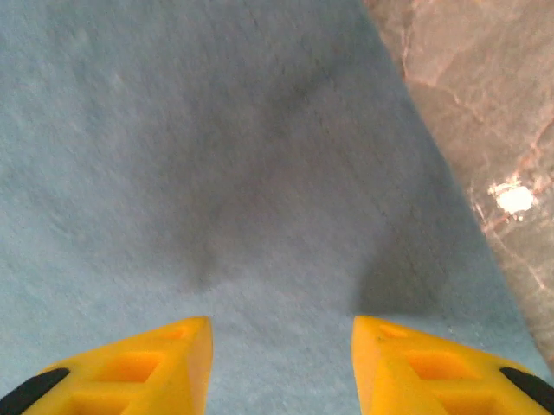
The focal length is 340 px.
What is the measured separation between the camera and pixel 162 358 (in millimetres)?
68

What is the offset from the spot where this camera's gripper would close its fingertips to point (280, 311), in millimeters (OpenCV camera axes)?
(-1, -1, 15)

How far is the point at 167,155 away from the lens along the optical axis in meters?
0.091

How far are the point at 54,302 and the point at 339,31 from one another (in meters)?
0.131

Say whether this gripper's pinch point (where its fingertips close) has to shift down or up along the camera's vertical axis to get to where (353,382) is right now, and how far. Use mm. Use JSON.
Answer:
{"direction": "down", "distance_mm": 26}

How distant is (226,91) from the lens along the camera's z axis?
0.081 meters

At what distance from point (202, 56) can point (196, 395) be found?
80 mm

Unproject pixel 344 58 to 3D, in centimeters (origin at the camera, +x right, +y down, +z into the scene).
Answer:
(1.4, -3.2, 7.4)

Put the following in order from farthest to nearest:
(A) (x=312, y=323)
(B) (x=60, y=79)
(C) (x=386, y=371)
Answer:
1. (A) (x=312, y=323)
2. (B) (x=60, y=79)
3. (C) (x=386, y=371)

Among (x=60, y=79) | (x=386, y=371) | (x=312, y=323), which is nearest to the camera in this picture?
(x=386, y=371)

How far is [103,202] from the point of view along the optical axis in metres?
0.101

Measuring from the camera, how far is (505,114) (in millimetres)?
74

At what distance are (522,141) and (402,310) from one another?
0.181 feet

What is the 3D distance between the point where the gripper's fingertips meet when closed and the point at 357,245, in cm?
3.2

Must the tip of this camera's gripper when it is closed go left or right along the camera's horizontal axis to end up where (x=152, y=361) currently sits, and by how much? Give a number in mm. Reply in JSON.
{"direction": "left", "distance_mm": 27}

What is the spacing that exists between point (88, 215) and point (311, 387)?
95 millimetres

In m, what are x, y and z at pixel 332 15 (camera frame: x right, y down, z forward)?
(0.011, -0.040, 0.071)

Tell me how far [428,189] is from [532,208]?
1.00 inches

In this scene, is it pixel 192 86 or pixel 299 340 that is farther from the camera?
pixel 299 340

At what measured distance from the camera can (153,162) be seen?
0.093 metres

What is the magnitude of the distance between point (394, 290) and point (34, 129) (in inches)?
4.42

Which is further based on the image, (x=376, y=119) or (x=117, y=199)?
(x=117, y=199)

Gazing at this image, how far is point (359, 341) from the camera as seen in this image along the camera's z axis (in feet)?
0.281

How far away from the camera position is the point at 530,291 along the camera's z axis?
0.091 m

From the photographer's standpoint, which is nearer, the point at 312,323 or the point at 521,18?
the point at 521,18

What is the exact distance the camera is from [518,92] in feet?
0.235

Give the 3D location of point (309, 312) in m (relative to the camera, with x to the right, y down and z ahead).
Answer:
(0.009, 0.034, 0.106)
